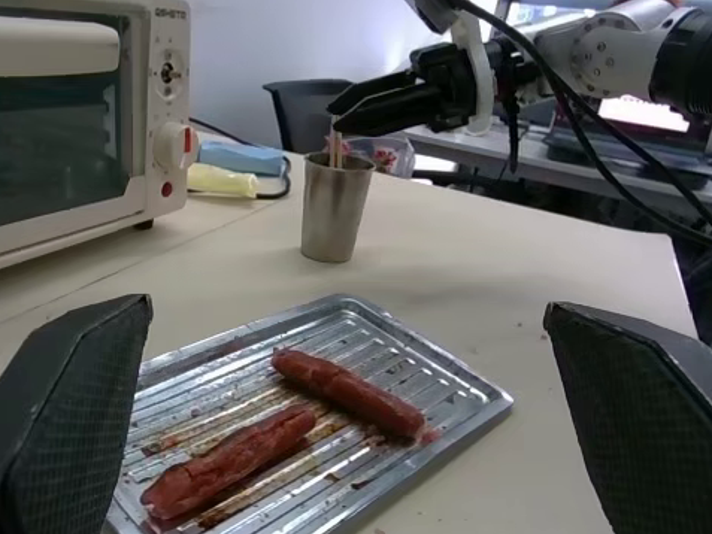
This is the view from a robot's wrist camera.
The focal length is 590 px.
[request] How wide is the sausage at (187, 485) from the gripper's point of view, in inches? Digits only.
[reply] 0.7
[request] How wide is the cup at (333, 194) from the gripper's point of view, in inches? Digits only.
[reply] 2.1
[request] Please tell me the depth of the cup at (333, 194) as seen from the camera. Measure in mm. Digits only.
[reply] 497
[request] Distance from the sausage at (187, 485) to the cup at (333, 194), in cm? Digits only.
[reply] 31.2
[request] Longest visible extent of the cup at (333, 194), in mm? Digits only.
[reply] 84
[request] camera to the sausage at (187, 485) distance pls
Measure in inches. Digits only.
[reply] 9.3
